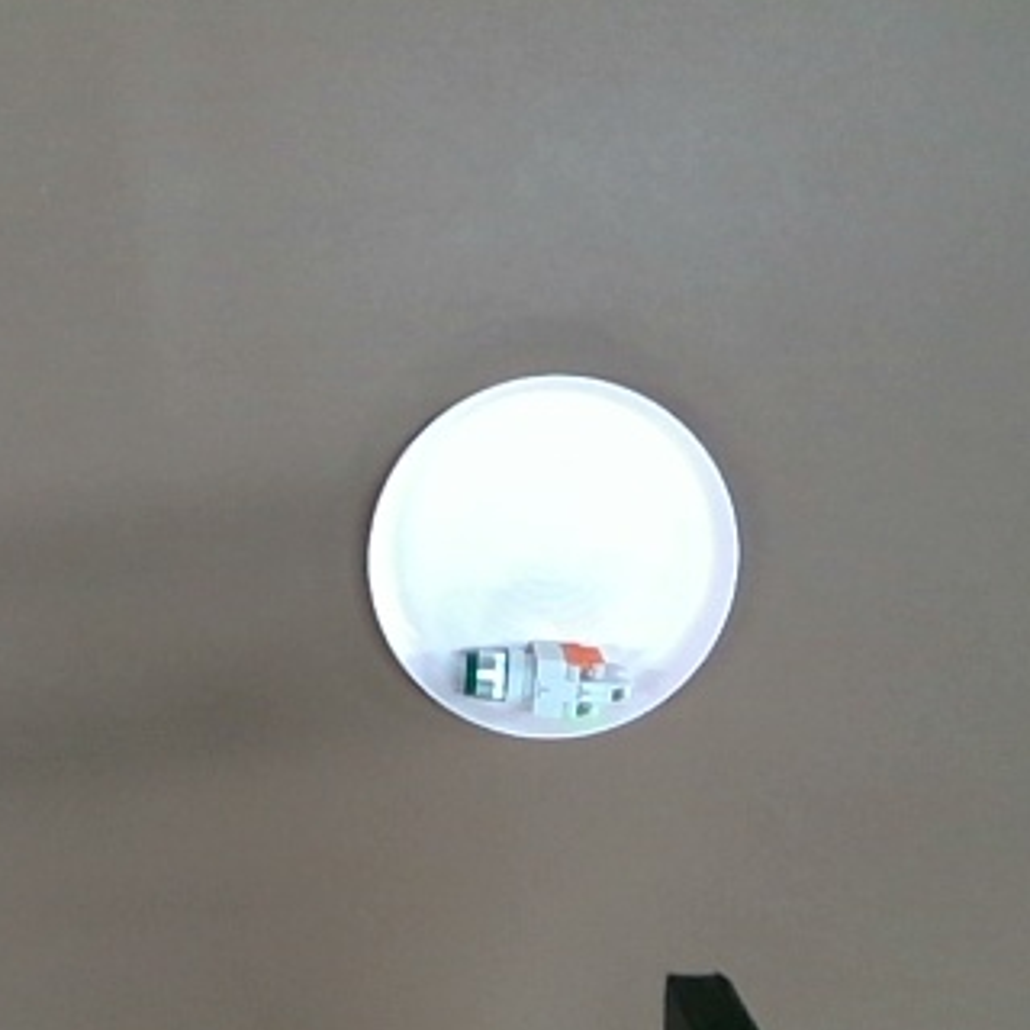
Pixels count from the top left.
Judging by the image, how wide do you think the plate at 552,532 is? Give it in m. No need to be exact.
About 0.19m, judging by the image.
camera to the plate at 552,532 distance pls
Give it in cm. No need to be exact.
Around 64cm.
